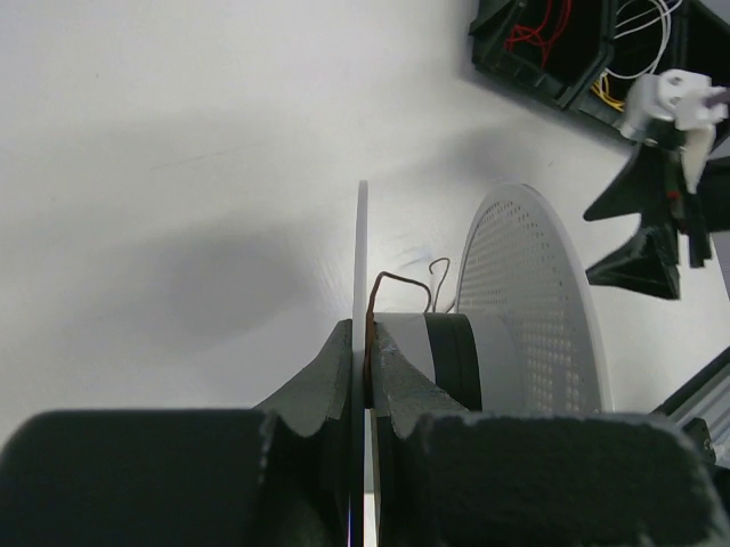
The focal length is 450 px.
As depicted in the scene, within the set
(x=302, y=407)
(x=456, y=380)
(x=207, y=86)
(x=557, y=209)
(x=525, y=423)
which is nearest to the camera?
(x=525, y=423)

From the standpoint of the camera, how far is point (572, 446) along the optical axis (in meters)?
0.03

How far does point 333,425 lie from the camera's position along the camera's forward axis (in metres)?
0.07

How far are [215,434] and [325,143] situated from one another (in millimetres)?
385

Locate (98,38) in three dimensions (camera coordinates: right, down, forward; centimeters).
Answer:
(-19.4, -17.5, 32.0)

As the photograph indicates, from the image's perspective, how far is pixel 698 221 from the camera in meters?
0.32

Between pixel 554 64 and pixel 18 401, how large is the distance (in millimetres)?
581

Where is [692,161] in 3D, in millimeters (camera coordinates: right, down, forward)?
(221, -81, 301)

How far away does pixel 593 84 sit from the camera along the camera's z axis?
499 millimetres

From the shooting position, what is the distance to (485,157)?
18.61 inches

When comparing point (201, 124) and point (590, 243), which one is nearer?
point (201, 124)

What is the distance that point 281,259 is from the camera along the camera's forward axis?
1.216 feet

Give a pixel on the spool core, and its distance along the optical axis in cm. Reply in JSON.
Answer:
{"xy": [456, 359], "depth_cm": 17.5}

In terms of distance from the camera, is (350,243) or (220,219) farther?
(350,243)

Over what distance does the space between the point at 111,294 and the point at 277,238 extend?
5.07 inches

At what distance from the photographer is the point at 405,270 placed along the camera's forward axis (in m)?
0.42

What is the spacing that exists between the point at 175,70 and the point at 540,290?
12.79 inches

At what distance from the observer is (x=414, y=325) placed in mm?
182
